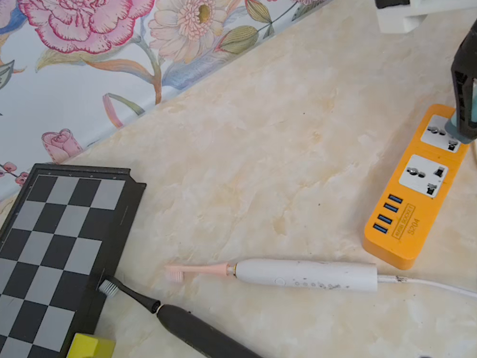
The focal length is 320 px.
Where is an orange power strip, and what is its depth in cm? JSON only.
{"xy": [416, 194], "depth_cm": 29.2}
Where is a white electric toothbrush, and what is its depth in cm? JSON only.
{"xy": [304, 275], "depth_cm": 30.2}
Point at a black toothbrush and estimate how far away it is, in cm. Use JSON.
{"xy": [215, 348], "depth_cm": 29.1}
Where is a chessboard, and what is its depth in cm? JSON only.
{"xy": [12, 302], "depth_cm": 34.9}
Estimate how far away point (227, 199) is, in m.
0.382
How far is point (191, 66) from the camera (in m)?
0.489
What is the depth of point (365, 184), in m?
0.346
